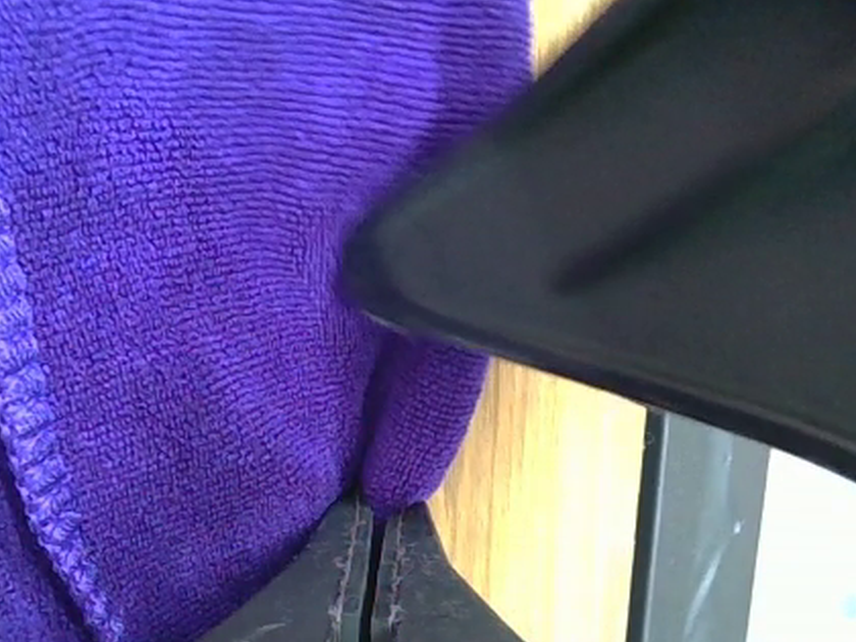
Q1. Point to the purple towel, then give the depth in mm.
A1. [166, 231], 97 millimetres

